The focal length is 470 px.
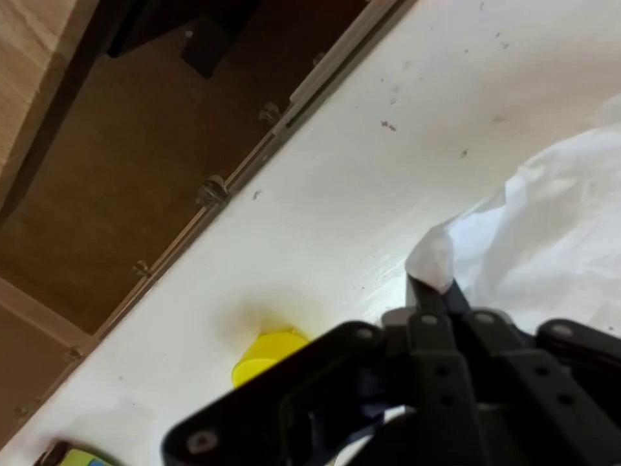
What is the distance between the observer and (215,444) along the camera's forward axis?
0.085 meters

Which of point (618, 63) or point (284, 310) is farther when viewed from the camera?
point (284, 310)

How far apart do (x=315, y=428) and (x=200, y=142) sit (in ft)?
4.217

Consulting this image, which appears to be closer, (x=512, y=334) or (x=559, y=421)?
(x=559, y=421)

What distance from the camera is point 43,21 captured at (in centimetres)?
34.4

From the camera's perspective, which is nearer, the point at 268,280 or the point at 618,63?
the point at 618,63

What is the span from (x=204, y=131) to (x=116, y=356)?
3.185ft

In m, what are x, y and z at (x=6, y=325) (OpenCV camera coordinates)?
(-1.104, 0.338, 1.827)

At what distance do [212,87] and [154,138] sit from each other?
0.253 m

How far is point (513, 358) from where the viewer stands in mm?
99

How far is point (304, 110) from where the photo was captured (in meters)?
0.239

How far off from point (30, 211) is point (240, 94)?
92.9 centimetres

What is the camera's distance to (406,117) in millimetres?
221

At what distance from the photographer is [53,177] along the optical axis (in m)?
1.543

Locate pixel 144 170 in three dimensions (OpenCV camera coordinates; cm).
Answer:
(-48.0, -18.2, 142.7)

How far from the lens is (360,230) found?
0.875 feet

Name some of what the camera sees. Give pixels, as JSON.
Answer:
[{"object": "yellow cup", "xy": [267, 355]}, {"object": "tissue", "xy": [609, 245]}]

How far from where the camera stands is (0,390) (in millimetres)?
1704
